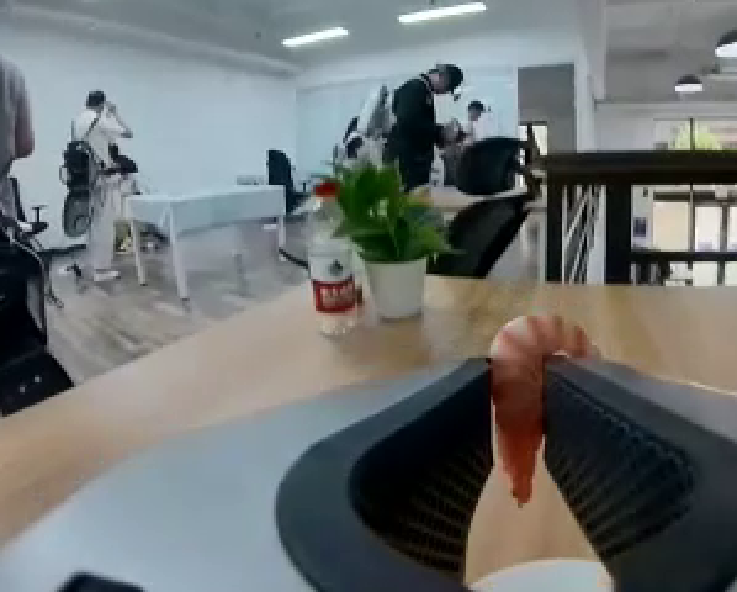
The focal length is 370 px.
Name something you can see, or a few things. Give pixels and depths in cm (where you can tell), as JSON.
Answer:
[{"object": "orange shrimp", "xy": [518, 408]}, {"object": "small potted plant", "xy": [383, 235], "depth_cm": 57.0}]

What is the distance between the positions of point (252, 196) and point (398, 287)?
322.3 cm

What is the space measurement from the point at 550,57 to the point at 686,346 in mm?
5643

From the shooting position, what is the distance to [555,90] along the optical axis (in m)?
4.416

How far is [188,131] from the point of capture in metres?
5.312

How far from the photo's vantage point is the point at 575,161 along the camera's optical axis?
66.5 centimetres

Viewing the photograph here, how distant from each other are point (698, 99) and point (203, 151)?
29.976 ft

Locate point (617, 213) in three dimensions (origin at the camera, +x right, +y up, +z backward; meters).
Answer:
(0.523, 0.156, -0.661)

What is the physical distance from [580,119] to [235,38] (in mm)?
5541

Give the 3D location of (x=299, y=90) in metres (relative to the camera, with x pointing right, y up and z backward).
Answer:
(-1.451, 3.546, -6.305)

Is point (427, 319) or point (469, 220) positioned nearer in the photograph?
point (427, 319)

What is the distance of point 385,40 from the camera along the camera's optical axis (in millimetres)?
5320

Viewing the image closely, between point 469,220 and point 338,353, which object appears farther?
point 469,220

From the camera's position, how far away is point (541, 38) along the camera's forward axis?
4.180m

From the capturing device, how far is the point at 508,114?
4819mm

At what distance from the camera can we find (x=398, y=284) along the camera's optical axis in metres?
0.599

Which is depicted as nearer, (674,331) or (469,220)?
(674,331)

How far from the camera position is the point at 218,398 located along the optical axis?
475 mm
